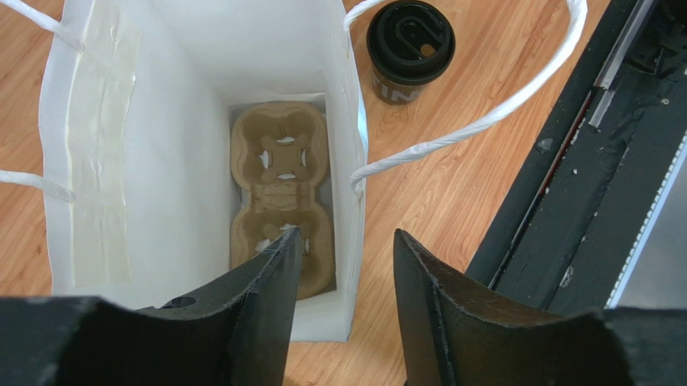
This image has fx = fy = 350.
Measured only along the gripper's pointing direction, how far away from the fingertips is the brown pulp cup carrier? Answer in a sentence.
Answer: Looking down the gripper's axis, the fingertips are behind the brown pulp cup carrier by 23.4 cm.
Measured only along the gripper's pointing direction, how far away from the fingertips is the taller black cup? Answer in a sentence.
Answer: Looking down the gripper's axis, the fingertips are behind the taller black cup by 25.3 cm.
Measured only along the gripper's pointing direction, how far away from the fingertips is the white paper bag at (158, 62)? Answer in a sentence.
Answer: Looking down the gripper's axis, the fingertips are behind the white paper bag at (158, 62) by 14.3 cm.
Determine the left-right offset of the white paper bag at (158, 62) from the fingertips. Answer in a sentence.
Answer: The side-to-side move that centers the gripper on the white paper bag at (158, 62) is 13.2 cm to the left.
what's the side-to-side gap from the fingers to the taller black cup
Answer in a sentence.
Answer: Relative to the jaws, the side-to-side position of the taller black cup is 6.0 cm to the right.
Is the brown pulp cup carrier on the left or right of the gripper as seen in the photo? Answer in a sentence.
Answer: With the gripper as reference, the brown pulp cup carrier sits to the left.
